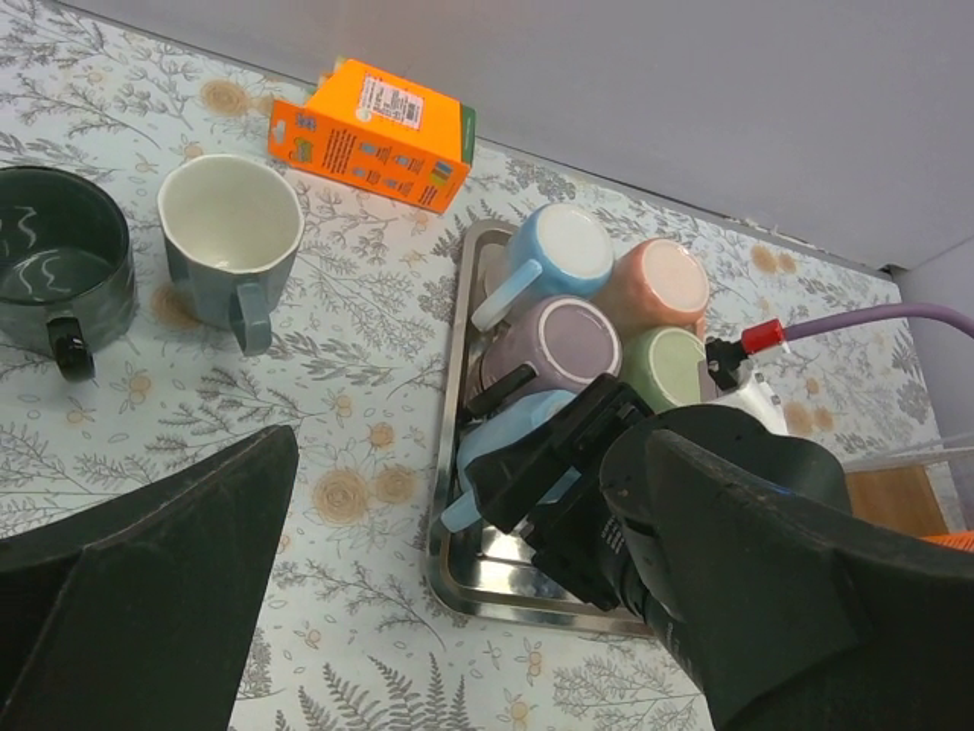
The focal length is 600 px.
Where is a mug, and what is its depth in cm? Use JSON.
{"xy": [232, 217], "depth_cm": 39.4}
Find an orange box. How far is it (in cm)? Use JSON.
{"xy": [373, 130], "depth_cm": 46.8}
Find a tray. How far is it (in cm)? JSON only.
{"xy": [481, 574], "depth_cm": 44.7}
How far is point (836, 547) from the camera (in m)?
0.076
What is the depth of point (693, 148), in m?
0.643
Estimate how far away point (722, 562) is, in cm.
10.4
